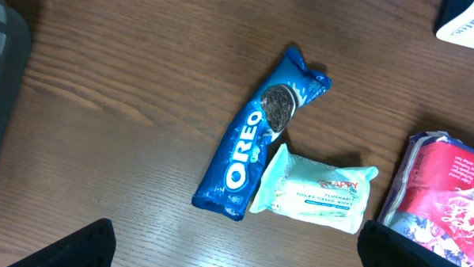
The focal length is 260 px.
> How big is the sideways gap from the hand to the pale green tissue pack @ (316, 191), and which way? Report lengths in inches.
right: 3.2 inches
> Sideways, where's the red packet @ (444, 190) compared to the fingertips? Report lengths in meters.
right: 0.195 meters
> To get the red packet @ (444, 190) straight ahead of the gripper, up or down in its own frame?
down
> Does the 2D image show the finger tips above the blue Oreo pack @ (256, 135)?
no
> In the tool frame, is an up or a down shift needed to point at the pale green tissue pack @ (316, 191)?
down
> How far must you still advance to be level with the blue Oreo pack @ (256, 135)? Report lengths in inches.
6.7 inches
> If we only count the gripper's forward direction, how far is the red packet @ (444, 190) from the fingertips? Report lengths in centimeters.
12.4 centimeters
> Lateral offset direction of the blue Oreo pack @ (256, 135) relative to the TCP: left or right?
right
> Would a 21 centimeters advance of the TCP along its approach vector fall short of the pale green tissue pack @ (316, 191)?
no
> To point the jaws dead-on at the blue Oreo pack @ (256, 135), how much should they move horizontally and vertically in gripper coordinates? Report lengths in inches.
right: 0.9 inches and down: 1.5 inches
